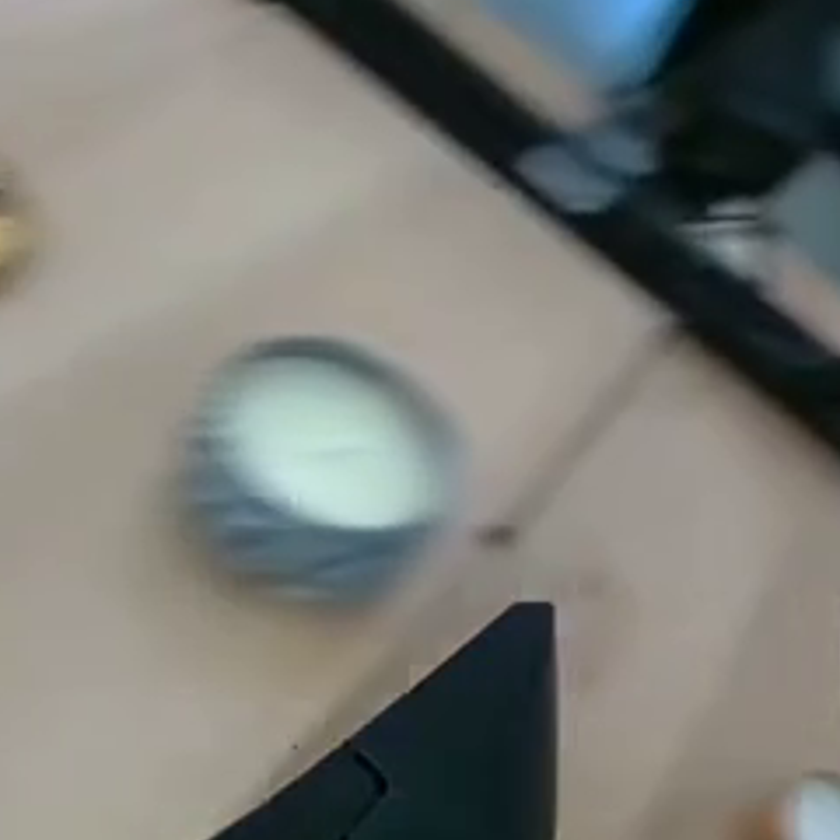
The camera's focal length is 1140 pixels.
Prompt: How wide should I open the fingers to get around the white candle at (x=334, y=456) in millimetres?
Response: around 51 mm

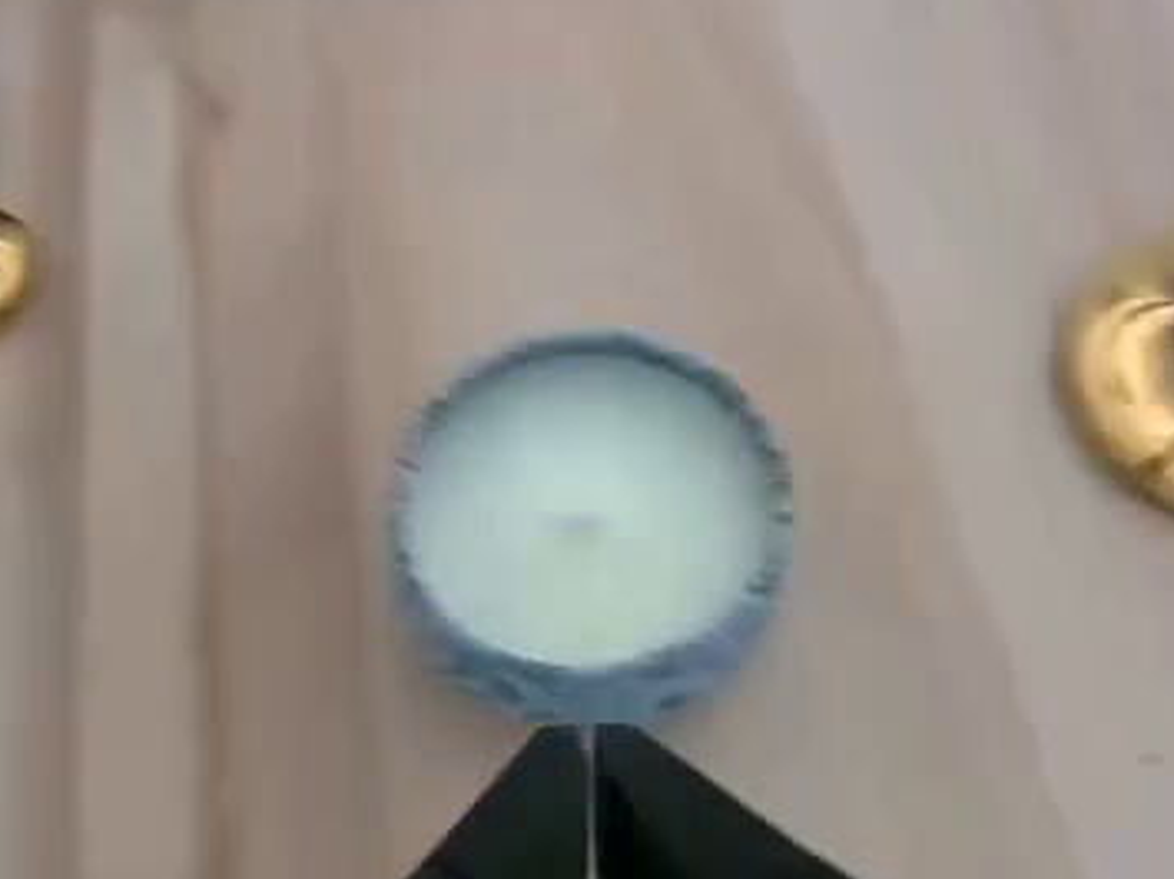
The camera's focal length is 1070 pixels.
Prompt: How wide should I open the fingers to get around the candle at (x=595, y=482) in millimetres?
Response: around 59 mm

